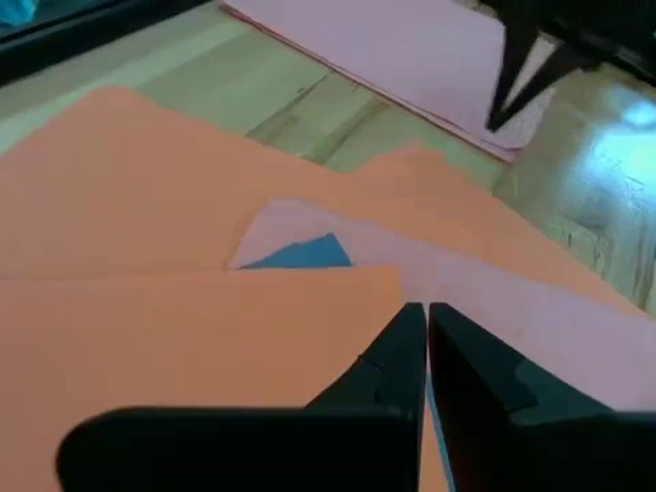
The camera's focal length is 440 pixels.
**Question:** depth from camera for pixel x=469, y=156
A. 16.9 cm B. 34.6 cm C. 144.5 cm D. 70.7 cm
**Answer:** B

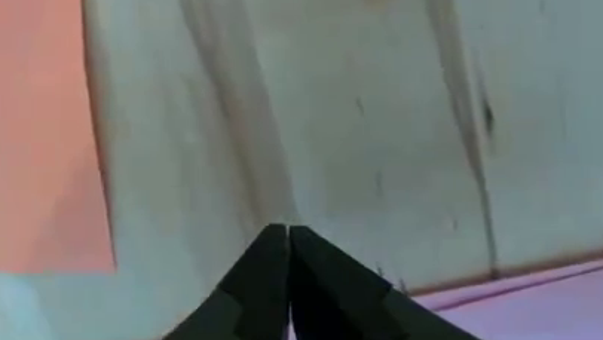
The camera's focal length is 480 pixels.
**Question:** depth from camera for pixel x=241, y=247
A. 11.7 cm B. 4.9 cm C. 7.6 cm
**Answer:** A

